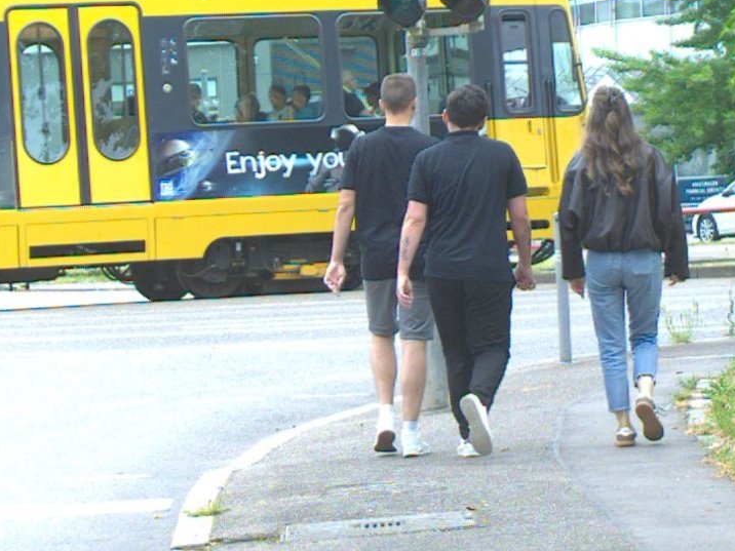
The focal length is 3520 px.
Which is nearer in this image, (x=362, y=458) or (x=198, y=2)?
(x=362, y=458)

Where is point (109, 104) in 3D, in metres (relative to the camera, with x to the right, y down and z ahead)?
(-2.76, -1.82, 37.61)

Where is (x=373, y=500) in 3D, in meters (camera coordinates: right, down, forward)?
(0.03, 0.93, 14.66)

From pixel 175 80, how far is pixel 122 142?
0.91 metres

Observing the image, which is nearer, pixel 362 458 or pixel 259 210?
pixel 362 458

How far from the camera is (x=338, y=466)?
17.1 metres

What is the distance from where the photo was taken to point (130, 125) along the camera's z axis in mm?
35702

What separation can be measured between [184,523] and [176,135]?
20510 millimetres

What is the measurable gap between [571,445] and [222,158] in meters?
19.4

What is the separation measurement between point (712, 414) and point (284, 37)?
21431 millimetres

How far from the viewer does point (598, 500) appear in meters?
14.4

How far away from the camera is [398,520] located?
1395cm

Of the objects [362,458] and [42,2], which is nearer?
[362,458]

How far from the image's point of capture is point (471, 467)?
16246 mm

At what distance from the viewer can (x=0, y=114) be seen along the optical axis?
35172 mm

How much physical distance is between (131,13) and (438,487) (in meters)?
21.1

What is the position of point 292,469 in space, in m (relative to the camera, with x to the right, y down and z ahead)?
(-0.36, 0.94, 17.08)

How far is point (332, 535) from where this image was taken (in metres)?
13.7

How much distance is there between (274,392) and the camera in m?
23.0

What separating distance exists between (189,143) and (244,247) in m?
1.28

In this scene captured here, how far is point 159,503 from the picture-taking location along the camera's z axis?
54.0 feet
